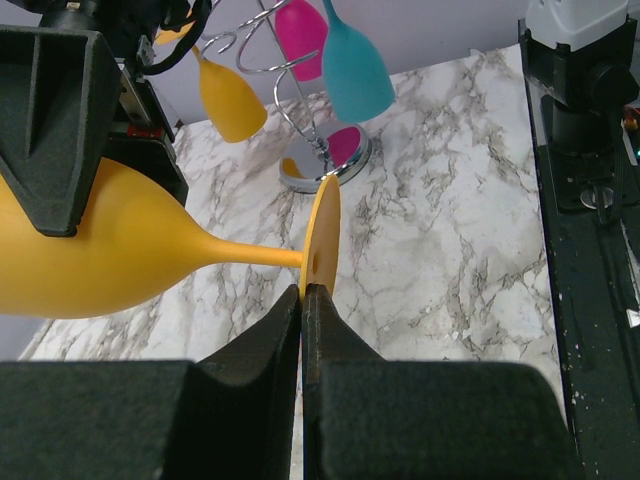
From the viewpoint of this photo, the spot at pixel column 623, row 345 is 311 mm away.
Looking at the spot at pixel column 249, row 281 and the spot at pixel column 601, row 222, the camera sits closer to the spot at pixel column 601, row 222.
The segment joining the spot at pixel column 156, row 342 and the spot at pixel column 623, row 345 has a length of 503 mm.
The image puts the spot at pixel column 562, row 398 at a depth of 305 mm.
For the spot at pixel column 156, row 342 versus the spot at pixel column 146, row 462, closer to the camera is the spot at pixel column 146, row 462.
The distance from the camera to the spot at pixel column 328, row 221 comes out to 164 mm.
